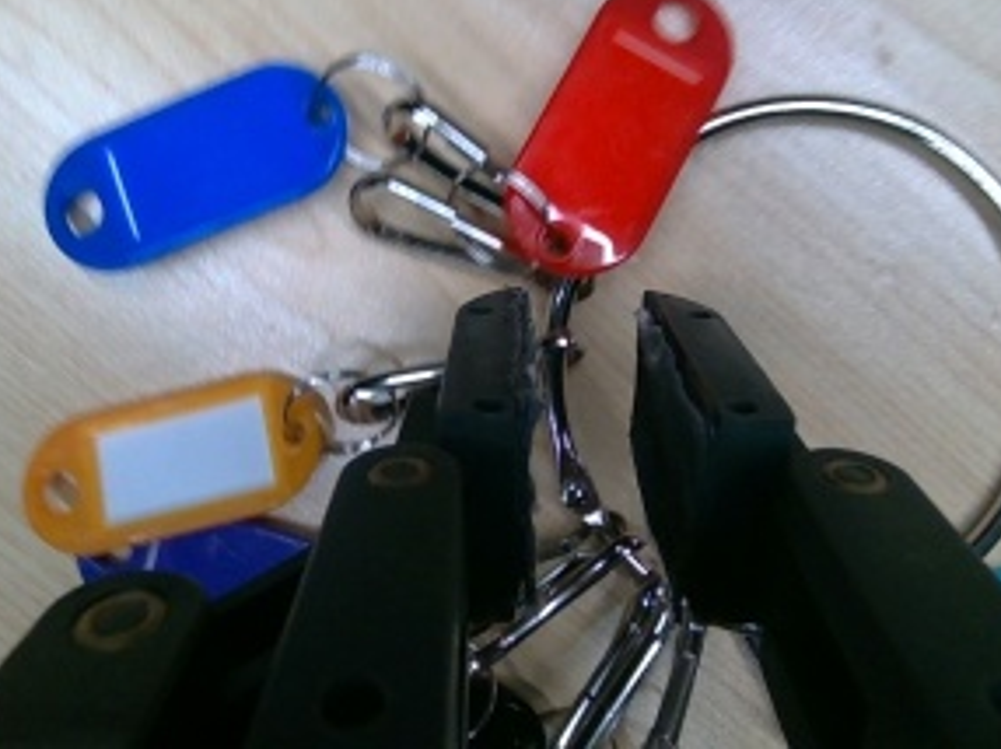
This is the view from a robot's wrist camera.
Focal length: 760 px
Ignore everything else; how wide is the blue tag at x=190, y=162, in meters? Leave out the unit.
0.020
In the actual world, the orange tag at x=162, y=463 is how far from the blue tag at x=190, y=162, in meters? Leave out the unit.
0.047
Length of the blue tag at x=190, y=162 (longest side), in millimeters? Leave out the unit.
47
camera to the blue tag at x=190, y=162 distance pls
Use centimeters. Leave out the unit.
11.3
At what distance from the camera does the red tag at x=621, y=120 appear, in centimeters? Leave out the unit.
11.2
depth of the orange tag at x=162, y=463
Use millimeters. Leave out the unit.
120
